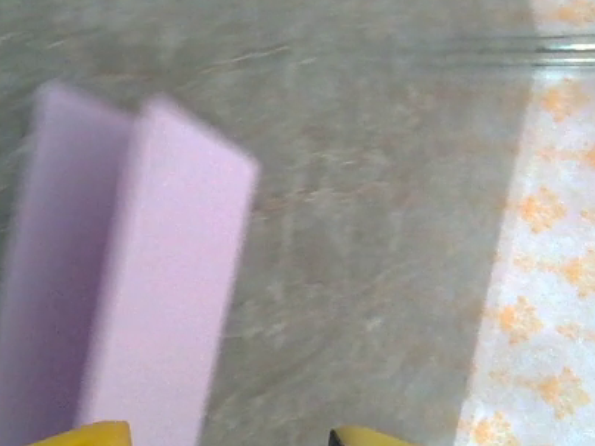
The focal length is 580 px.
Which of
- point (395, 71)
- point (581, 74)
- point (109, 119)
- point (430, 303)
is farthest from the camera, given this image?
point (581, 74)

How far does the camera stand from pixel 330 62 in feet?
0.920

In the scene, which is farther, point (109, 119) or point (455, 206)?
point (455, 206)

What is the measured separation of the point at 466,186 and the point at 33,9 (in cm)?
46.2

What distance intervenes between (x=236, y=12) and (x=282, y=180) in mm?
75

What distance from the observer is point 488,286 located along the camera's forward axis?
719 millimetres

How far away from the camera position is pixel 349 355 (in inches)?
14.18

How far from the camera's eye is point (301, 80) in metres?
0.258

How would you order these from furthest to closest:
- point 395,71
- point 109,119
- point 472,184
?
1. point 472,184
2. point 395,71
3. point 109,119

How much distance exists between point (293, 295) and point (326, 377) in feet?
0.249

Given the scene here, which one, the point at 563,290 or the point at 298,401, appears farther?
the point at 563,290

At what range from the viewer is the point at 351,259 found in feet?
1.105

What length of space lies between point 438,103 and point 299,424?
25.0cm

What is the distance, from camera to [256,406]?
0.267 metres

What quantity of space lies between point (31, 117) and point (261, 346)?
0.155 meters

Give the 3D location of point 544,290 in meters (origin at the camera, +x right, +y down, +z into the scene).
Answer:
(0.296, 0.083, 0.736)

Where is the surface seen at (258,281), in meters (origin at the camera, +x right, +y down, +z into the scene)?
(-0.017, 0.026, 0.252)

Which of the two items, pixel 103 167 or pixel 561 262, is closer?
pixel 103 167

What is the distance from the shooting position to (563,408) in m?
0.697

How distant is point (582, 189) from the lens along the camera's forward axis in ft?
2.448

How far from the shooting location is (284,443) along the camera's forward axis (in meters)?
0.299

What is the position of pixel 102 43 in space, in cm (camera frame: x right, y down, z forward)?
(-5.5, -5.0, 15.9)

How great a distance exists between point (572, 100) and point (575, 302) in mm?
254
